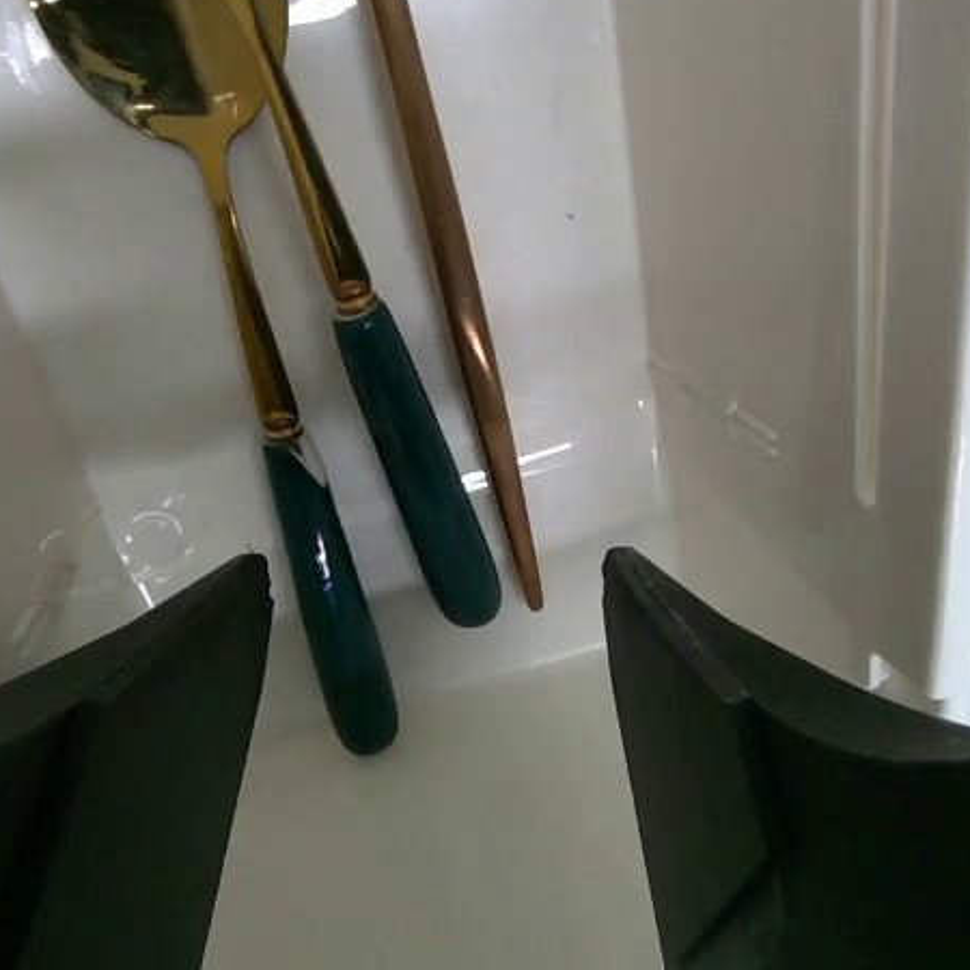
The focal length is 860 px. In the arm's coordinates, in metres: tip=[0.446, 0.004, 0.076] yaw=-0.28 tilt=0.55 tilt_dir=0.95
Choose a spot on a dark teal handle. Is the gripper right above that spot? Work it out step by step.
Dark teal handle: pixel (449, 544)
Going straight down, the gripper lands at: (412, 503)
Error right in the image ≈ 0.008 m
Error up in the image ≈ -0.010 m
Image right, in the arm's axes = (cos(yaw), sin(yaw)) = (cos(-0.28), sin(-0.28)) = (0.961, -0.276)
Image up, in the arm's axes = (-sin(yaw), cos(yaw)) = (0.276, 0.961)
Move = error right × image right + error up × image up = 0.008 × (0.961, -0.276) + (-0.010) × (0.276, 0.961) = (0.005, -0.012) m
New position = tip + move = (0.446, 0.004) + (0.005, -0.012) = (0.451, -0.008) m
Length of the move = √(0.005² + (-0.012)²) = 0.013 m
Lined up (within 0.02 m)? 0.013 < 0.02, so yes
